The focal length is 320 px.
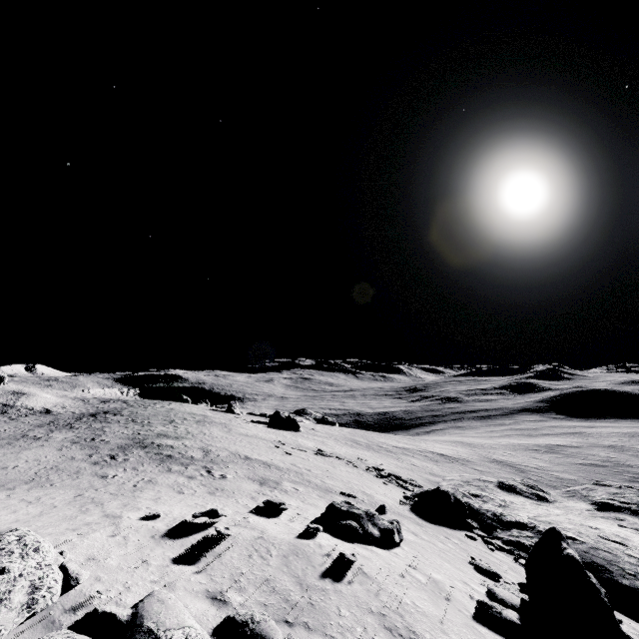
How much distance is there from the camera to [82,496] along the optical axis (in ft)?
44.7

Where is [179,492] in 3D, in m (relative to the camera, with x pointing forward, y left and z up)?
(15.38, 6.75, -8.34)

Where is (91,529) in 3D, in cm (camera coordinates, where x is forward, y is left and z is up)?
(881, 629, -580)

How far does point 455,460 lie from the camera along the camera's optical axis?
48531 millimetres

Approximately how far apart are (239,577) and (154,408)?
51817mm

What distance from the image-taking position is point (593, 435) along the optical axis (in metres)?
77.0

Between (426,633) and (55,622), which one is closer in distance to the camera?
(55,622)

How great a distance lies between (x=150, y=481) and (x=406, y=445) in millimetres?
48091

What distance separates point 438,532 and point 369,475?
546 inches

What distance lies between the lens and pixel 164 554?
26.7 feet

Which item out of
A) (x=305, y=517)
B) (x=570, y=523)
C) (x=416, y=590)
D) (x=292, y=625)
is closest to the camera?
(x=292, y=625)

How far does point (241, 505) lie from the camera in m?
13.9

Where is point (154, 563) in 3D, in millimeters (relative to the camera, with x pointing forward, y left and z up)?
(7539, 3899, -5760)

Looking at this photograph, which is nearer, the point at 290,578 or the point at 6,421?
the point at 290,578

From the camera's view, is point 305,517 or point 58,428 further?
point 58,428

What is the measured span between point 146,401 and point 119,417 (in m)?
22.7

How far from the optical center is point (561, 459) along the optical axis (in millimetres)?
54594

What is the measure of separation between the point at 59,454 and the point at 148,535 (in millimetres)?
19336

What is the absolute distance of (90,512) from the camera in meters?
10.9

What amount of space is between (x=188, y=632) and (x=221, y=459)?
785 inches

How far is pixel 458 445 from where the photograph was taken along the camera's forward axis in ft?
210

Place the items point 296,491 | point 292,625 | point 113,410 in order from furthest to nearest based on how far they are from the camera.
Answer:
point 113,410, point 296,491, point 292,625

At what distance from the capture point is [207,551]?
861 cm
